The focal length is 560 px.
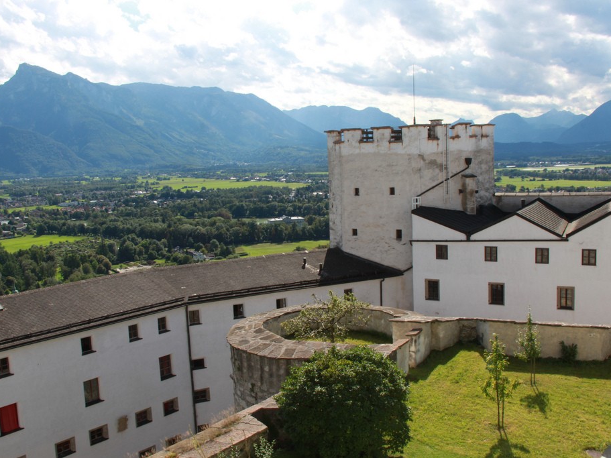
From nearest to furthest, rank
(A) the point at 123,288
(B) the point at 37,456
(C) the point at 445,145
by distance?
1. (B) the point at 37,456
2. (A) the point at 123,288
3. (C) the point at 445,145

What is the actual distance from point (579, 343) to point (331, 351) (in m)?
10.1

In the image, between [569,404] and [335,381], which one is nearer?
[335,381]

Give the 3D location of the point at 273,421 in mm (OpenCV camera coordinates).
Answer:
(-775, 4631, 13533)

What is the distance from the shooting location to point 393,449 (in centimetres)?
1267

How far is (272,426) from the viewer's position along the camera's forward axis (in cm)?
1352

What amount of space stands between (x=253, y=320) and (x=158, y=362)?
853cm

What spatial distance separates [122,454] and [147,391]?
2.89 metres

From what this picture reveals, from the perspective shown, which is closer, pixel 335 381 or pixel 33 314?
pixel 335 381

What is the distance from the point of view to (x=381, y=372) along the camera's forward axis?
12.5m

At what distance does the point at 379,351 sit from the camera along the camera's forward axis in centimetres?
1647

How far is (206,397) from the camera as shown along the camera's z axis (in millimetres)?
28479

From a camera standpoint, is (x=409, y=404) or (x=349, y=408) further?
(x=409, y=404)

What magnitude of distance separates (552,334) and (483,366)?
2.88 meters

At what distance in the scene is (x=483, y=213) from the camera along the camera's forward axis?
3370 centimetres

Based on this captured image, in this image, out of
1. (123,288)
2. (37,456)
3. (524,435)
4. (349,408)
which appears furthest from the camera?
(123,288)

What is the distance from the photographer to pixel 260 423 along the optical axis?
12.7 metres

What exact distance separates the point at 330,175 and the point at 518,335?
61.3ft

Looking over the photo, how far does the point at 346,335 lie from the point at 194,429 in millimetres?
10994

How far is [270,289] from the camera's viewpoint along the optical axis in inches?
1154

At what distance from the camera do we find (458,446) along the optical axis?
1364 centimetres

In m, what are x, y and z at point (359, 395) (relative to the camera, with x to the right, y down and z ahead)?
(1.16, 3.56, 12.04)

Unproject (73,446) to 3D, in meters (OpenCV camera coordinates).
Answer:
(-10.00, 9.37, 24.08)
